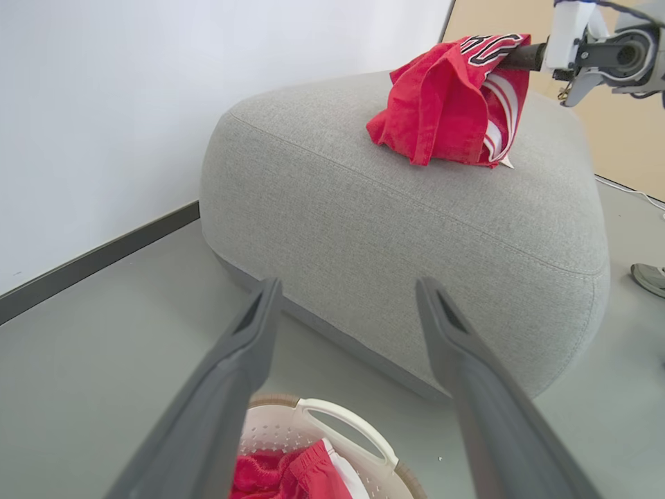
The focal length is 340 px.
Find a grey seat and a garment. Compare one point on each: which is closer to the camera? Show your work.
Grey seat: at (330, 217), depth ≈ 40.0 cm
Garment: at (449, 116), depth ≈ 33.6 cm
Comparison: 33.6 < 40.0
Closer to the camera: garment
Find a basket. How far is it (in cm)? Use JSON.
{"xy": [280, 427], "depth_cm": 34.6}
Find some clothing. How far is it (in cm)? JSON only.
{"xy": [274, 475], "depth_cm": 31.8}
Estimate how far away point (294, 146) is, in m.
0.41
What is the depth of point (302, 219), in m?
0.42
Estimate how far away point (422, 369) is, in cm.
43.6
